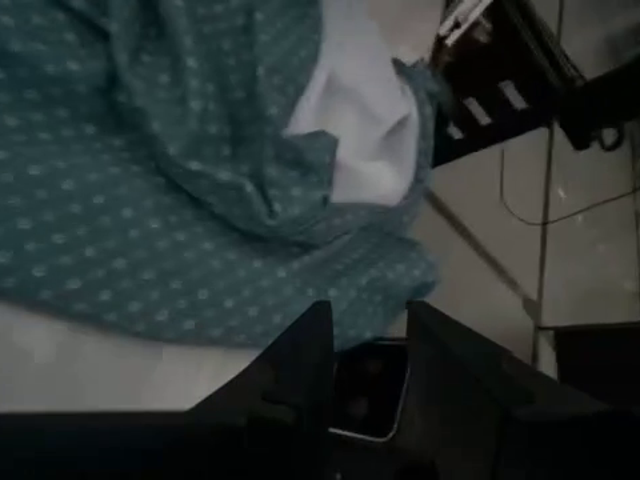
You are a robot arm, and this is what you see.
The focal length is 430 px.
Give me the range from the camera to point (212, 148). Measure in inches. 7.5
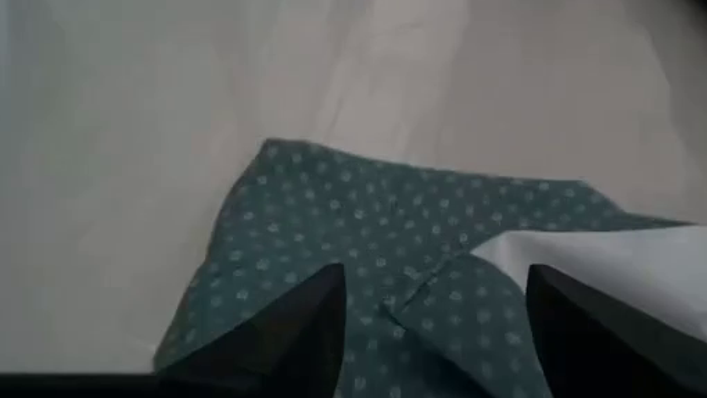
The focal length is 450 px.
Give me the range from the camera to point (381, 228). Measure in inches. 7.0
